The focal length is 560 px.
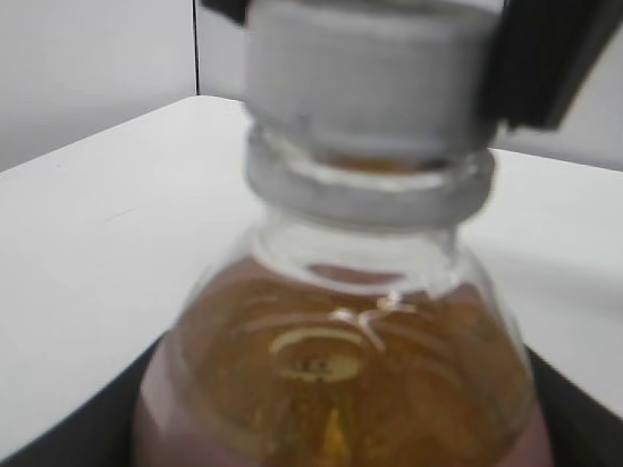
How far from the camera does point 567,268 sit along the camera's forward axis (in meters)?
0.386

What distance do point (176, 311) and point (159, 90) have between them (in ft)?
1.386

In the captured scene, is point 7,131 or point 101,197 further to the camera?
point 7,131

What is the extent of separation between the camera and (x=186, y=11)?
2.209 feet

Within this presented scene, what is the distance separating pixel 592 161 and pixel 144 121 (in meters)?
0.472

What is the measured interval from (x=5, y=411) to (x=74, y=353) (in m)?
0.043

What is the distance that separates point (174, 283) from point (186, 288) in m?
0.010

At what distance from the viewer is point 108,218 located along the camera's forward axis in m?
0.422

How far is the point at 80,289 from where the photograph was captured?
346 mm

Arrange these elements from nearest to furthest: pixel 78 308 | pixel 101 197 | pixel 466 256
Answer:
1. pixel 78 308
2. pixel 466 256
3. pixel 101 197

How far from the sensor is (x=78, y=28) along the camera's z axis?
1.855 feet

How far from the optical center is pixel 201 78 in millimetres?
719

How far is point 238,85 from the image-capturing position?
69.8 centimetres

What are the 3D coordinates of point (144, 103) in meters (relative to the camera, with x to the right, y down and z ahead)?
(-0.199, -0.155, 0.666)

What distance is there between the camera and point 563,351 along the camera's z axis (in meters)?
0.313

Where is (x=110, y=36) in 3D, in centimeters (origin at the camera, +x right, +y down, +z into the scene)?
(-21.6, -21.1, 59.9)

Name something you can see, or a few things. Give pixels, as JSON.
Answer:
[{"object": "cap", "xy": [368, 66]}]

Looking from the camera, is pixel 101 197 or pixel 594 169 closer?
pixel 101 197
